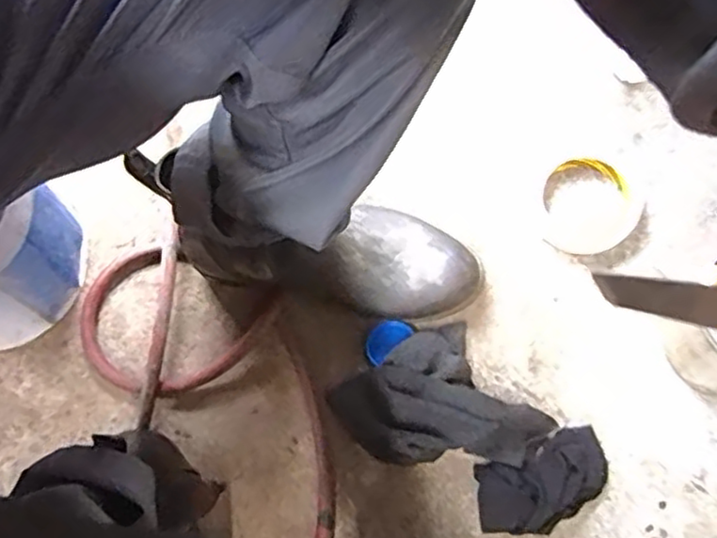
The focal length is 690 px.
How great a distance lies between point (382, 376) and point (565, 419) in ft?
0.51

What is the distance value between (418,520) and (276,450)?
0.435 ft

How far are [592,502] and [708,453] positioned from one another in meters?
0.10

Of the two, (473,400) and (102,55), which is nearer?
(102,55)

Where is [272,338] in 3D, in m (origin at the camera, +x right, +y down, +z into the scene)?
(-0.077, 0.062, 0.618)

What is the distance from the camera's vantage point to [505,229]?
2.066ft

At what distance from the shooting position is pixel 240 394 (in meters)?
0.61

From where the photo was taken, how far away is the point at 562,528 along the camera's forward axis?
54.1cm

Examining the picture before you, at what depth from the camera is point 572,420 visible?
56.9 centimetres

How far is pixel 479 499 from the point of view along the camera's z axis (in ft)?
1.83

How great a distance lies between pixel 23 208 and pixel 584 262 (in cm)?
48.1

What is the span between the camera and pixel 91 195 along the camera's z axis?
677 millimetres

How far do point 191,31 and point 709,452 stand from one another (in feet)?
1.63

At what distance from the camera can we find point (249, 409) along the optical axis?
60.1 cm

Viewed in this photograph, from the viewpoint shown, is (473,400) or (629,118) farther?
(629,118)

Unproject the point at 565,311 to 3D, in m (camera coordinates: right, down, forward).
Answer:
(0.180, 0.037, 0.596)

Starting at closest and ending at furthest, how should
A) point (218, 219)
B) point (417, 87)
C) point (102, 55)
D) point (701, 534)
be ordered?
point (102, 55), point (417, 87), point (218, 219), point (701, 534)

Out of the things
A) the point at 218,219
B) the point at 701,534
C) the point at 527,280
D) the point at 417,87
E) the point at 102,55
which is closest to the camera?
the point at 102,55

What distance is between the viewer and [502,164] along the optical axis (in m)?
0.65

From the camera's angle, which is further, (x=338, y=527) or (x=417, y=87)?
(x=338, y=527)

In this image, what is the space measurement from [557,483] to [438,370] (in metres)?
0.13

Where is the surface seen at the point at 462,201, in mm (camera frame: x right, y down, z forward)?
(97, -63, 640)

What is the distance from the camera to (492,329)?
0.60m
